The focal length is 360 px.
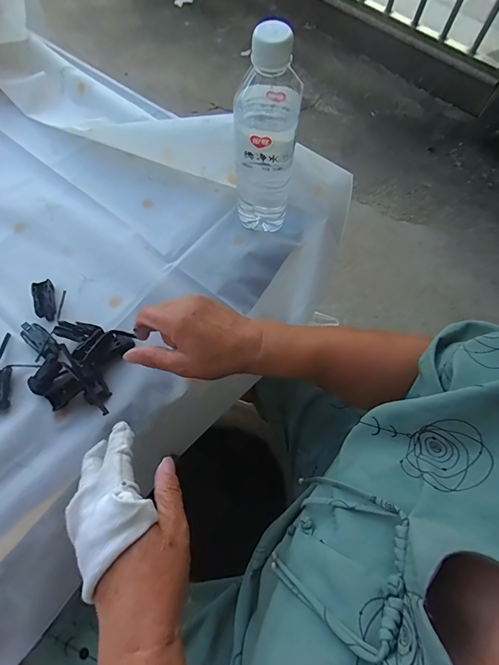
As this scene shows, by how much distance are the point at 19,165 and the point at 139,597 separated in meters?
0.54

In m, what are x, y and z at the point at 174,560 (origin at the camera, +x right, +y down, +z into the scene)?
(-0.052, 0.158, 0.249)

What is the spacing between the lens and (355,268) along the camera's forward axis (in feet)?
3.53

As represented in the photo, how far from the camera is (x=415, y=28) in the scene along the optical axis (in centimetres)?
132.5

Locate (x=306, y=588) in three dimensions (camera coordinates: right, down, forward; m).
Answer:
(0.040, 0.182, 0.255)

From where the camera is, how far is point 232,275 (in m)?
0.43

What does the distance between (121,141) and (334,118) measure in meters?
1.18

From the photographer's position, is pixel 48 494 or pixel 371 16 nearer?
pixel 48 494

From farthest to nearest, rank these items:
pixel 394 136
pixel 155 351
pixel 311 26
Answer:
pixel 311 26 → pixel 394 136 → pixel 155 351

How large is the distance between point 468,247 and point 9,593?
1285mm

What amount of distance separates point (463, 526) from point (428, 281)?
0.98 metres

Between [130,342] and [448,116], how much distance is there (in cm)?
155.3

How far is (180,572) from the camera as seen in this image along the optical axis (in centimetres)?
24.7

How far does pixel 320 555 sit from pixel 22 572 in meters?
0.28

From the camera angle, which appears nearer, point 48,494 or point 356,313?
point 48,494

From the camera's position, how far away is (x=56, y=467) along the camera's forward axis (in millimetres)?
350

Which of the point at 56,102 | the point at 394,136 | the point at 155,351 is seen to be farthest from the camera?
the point at 394,136

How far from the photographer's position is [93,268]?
0.44 m

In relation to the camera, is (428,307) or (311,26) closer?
(428,307)

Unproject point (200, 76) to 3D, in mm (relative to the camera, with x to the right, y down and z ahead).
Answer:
(-192, -994, 1392)

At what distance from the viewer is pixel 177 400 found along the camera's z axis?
15.30 inches

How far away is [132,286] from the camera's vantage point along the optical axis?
0.43 meters

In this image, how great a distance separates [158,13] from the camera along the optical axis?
1.57 m
